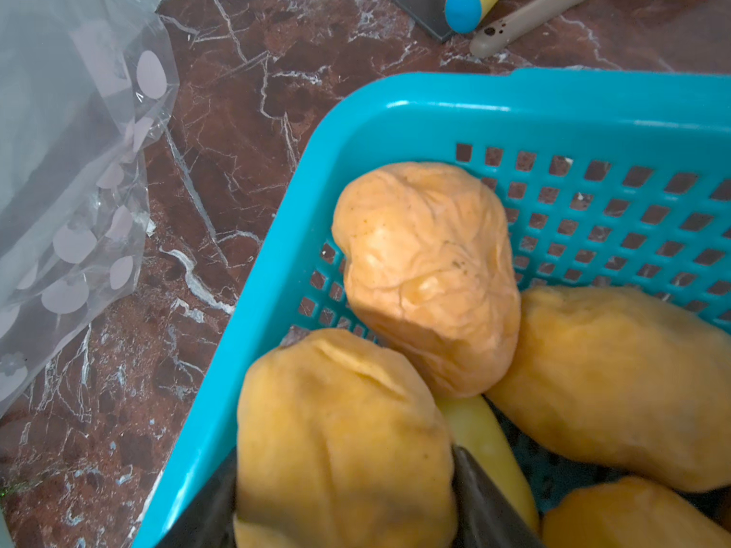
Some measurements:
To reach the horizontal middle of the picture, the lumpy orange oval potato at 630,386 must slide left.
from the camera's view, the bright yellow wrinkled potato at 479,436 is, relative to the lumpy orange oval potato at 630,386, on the left.
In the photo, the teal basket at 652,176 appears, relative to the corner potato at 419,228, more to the right.
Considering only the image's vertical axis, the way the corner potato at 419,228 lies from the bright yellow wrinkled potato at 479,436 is up.
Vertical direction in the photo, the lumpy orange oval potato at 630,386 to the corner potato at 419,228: up.
